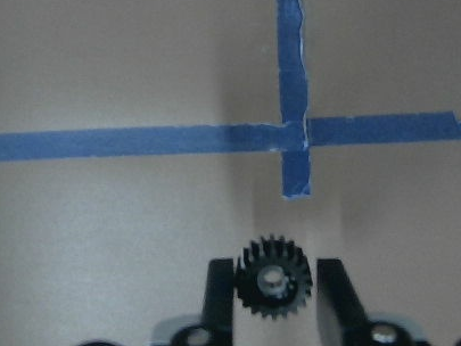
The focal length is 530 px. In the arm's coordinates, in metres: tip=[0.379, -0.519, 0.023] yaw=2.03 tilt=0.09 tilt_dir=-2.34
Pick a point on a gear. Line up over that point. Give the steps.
Gear: pixel (272, 269)
Where the gripper would land: (274, 291)
Gap right in the image ≈ -0.001 m
Gap up in the image ≈ 0.012 m
Image right, in the arm's axes = (cos(yaw), sin(yaw)) = (cos(2.03), sin(2.03)) = (-0.443, 0.896)
Image up, in the arm's axes = (-sin(yaw), cos(yaw)) = (-0.896, -0.443)
Move = gap right × image right + gap up × image up = -0.001 × (-0.443, 0.896) + 0.012 × (-0.896, -0.443) = (-0.010, -0.006) m
New position = tip + move = (0.379, -0.519) + (-0.010, -0.006) = (0.369, -0.525) m
Distance to move = √((-0.010)² + (-0.006)²) = 0.012 m
Already lined up (within 0.02 m)? 0.012 < 0.02, so yes
